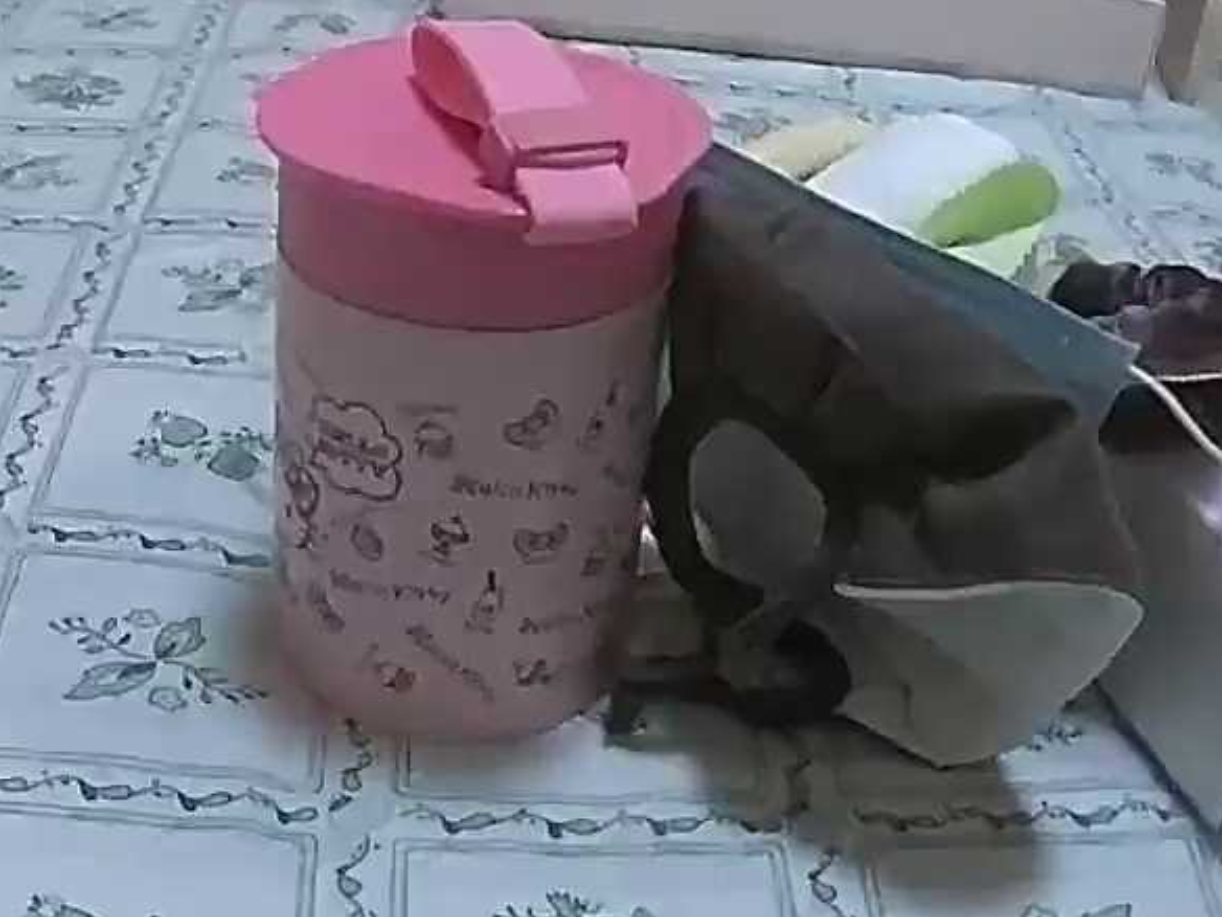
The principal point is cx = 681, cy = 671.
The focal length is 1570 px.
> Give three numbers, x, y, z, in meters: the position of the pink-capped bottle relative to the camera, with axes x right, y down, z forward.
[-0.025, -0.071, 0.272]
